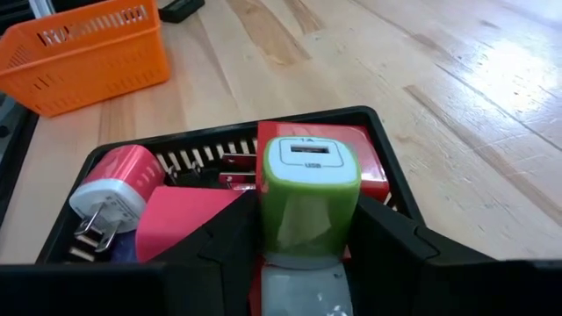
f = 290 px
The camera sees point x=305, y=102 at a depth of 243 millimeters.
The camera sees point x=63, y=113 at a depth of 281 millimeters.
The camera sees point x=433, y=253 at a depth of 61 millimeters.
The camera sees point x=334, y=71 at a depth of 265 millimeters.
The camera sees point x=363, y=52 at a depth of 279 millimeters.
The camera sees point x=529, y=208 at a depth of 160 millimeters.
